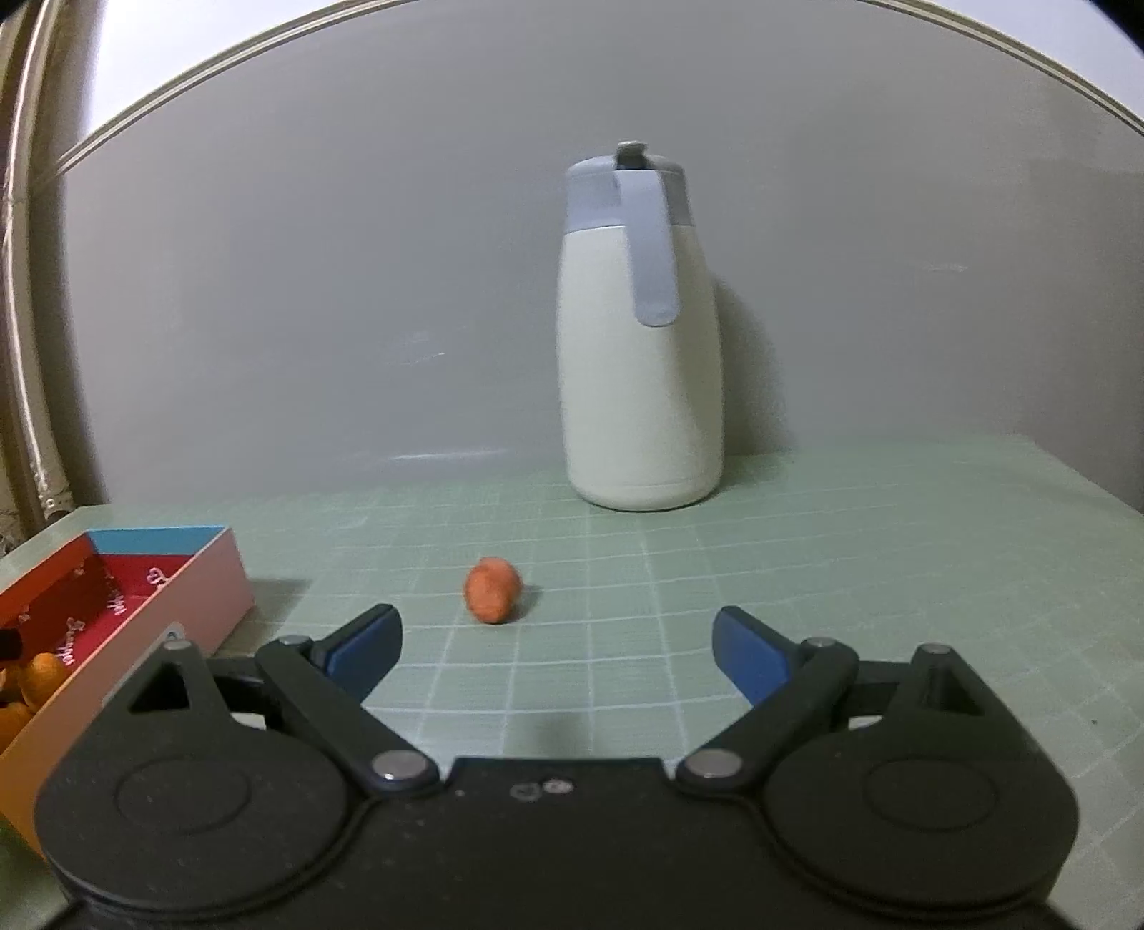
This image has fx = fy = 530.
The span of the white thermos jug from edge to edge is one hundred eighteen millimetres.
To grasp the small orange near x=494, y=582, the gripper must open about thirty millimetres.
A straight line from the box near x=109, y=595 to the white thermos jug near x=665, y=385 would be four hundred fifty-eight millimetres long.
